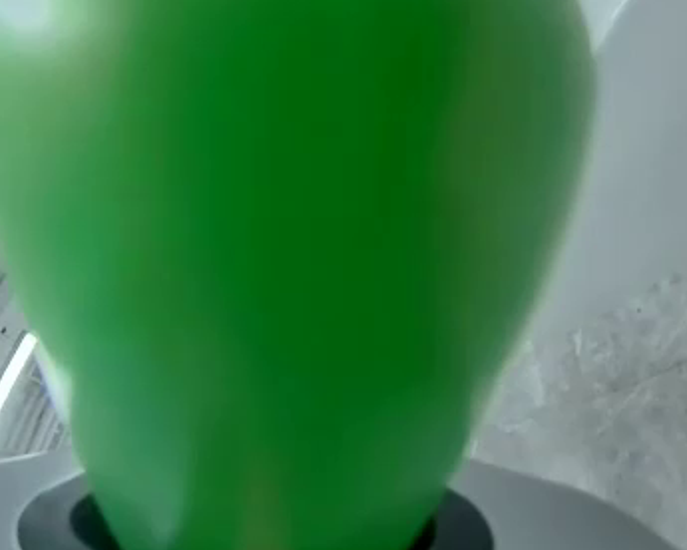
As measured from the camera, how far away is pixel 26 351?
1499 millimetres

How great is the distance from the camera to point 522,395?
0.934m

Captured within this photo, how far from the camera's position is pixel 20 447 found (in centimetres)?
160.2

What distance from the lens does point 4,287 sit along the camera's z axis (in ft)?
4.516

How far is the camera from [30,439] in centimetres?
169.4

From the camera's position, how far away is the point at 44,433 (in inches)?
69.59
